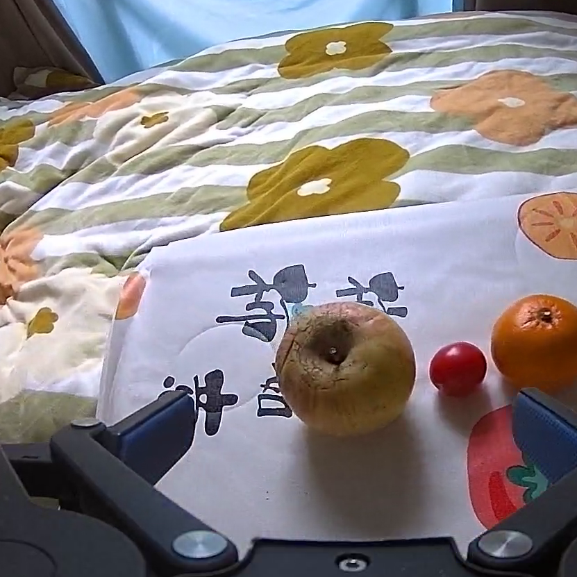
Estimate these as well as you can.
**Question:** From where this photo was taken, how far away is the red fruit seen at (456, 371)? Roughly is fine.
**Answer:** ~28 cm

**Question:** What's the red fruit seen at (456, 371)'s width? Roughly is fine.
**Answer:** ~3 cm

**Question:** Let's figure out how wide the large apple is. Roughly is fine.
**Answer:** ~7 cm

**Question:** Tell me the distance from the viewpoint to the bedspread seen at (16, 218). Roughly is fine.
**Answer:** ~86 cm

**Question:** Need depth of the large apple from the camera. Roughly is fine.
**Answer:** ~25 cm

